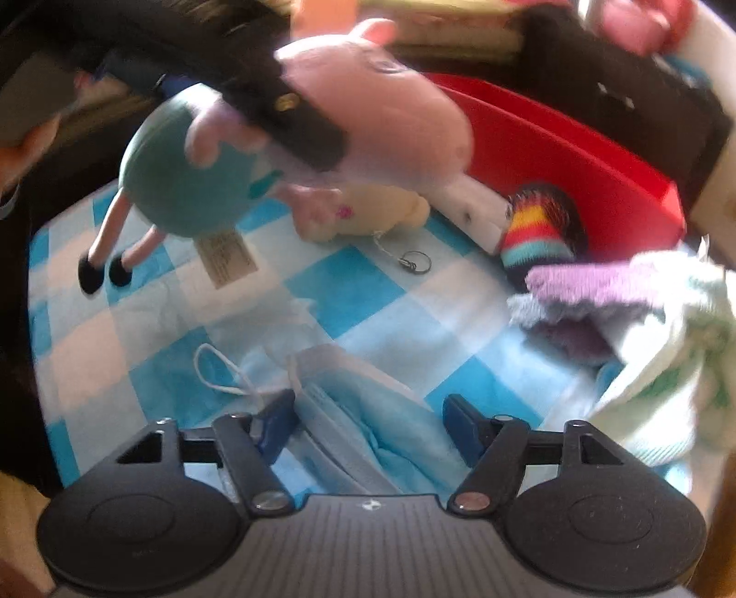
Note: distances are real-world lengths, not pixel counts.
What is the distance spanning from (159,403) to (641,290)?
0.236 meters

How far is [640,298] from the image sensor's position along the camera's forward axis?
122mm

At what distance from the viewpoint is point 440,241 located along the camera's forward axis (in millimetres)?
228

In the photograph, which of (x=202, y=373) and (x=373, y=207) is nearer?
(x=202, y=373)

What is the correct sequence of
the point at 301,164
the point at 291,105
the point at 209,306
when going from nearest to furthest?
the point at 291,105 < the point at 301,164 < the point at 209,306

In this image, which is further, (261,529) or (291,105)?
(291,105)

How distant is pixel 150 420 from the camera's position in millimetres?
134

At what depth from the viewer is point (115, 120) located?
27.4 centimetres

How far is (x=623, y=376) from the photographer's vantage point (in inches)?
4.81

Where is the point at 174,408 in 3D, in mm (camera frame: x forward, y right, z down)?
(139, -93, 42)

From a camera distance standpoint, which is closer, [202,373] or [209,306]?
[202,373]

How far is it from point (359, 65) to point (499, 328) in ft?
0.500

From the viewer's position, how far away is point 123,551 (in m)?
0.034

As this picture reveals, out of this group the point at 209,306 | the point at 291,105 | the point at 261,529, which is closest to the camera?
the point at 261,529

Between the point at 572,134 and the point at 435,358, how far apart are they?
0.327 meters

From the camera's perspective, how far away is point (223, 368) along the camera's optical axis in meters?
0.156

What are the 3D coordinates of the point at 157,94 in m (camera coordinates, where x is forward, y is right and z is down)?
(0.114, -0.104, -0.109)

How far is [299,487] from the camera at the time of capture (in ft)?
0.384

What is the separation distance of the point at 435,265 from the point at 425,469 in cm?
13.5

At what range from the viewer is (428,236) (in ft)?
0.756

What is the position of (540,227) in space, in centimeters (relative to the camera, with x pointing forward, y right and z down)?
(17.4, 9.6, -5.3)

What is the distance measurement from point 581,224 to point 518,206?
5.1 centimetres

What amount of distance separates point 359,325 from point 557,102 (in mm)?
799
